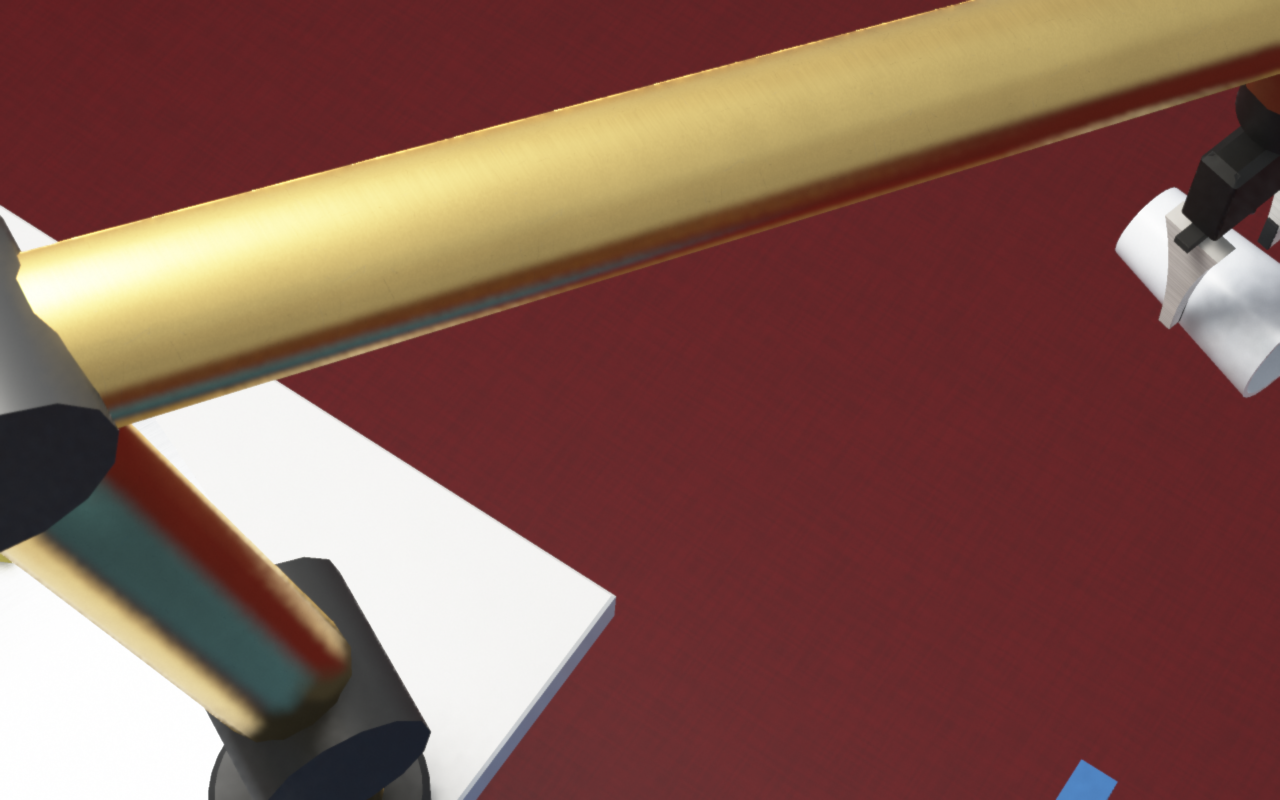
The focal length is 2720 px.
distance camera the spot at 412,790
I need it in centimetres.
138 centimetres
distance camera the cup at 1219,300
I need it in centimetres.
144 centimetres
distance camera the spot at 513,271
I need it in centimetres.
97 centimetres
